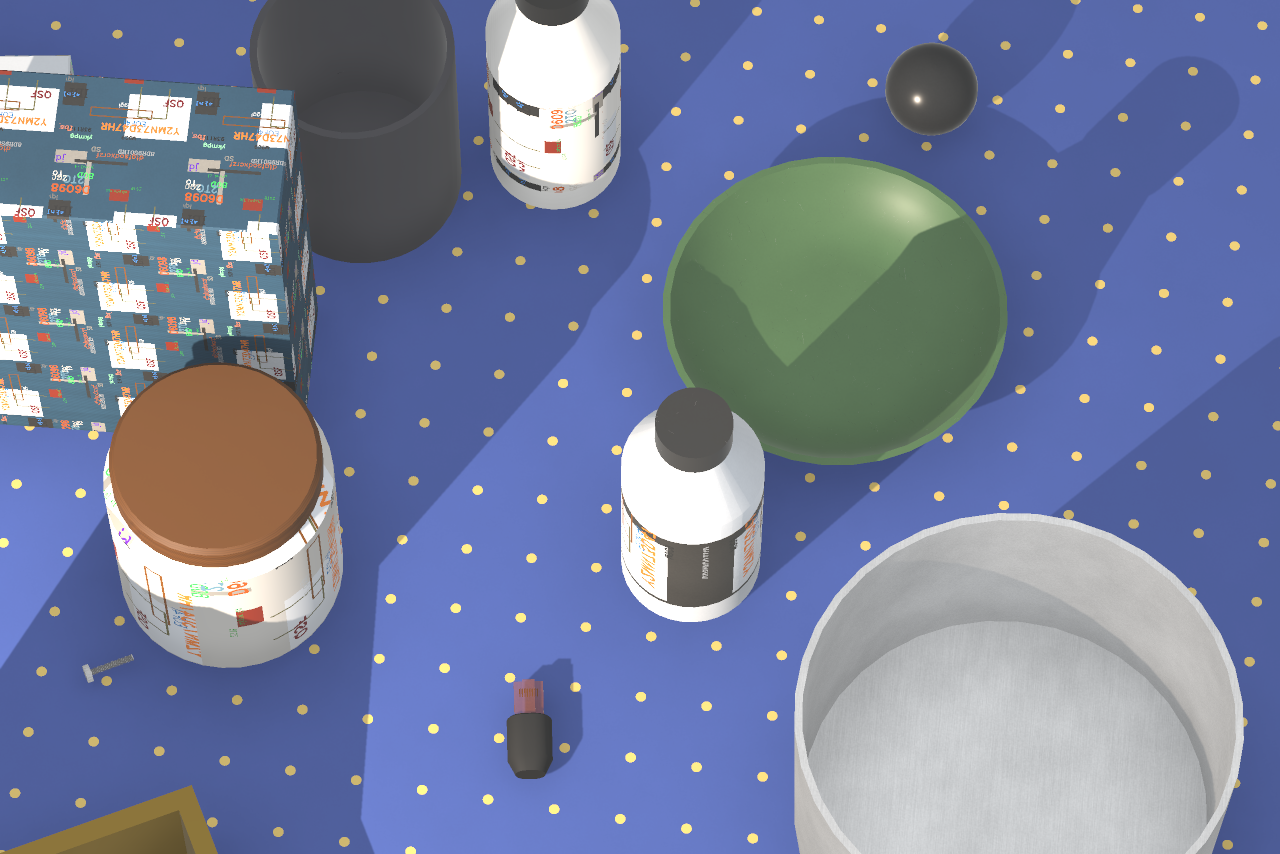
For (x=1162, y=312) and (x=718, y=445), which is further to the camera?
(x=1162, y=312)

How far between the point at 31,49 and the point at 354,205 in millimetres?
179

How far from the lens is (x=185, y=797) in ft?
7.185

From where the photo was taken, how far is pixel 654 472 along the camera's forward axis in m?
2.189

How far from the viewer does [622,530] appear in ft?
7.376

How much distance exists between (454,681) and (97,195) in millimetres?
257

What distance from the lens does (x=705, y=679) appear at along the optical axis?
7.430 ft

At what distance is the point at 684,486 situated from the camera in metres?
2.185

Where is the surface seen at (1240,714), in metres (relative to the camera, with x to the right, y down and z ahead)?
(0.227, 0.109, 2.156)

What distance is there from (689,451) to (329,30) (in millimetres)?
273

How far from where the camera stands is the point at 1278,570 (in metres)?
2.286

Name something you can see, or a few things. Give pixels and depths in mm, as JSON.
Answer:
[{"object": "jar", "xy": [224, 515], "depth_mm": 2176}, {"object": "bowl", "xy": [836, 309], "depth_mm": 2331}]

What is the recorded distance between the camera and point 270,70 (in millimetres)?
2309

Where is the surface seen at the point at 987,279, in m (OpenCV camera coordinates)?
(0.141, -0.060, 2.317)

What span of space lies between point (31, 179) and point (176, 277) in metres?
0.070

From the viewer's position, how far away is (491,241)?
2.349 m
